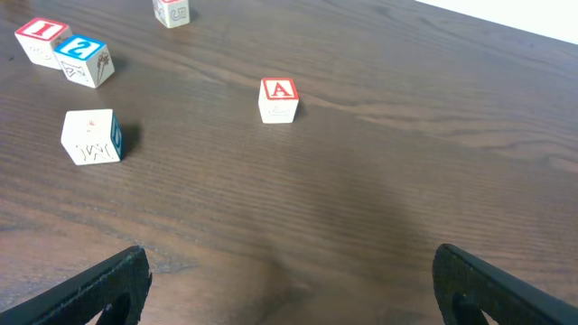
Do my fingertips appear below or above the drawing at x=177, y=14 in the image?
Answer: below
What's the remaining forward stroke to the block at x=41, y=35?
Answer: approximately 19.8cm
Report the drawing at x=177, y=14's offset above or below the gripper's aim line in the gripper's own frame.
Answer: 8.5cm up
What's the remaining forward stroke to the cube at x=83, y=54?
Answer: approximately 18.7cm
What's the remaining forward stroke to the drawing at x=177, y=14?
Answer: approximately 30.1cm
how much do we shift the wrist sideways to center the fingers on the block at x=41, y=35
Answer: 21.2cm to the left
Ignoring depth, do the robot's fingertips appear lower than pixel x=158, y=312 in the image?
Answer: no
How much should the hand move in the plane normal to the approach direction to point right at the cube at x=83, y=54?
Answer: 17.2cm to the left, 5.1cm up
